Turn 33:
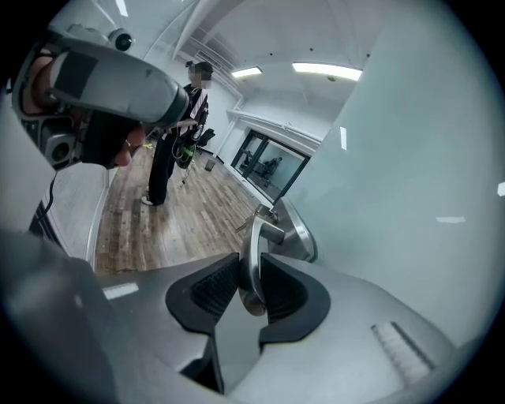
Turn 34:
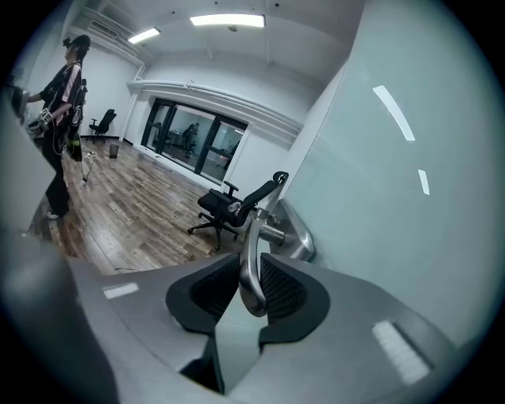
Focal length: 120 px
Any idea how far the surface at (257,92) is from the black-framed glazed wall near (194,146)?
5.8 ft.
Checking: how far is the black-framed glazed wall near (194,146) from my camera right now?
8.1 ft.
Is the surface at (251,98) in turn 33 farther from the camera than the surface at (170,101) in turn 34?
Yes.
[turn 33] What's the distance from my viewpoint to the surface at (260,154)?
11.0 ft.
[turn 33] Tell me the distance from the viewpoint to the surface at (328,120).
6.5 ft.
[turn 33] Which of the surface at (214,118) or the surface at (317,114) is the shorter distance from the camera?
The surface at (317,114).
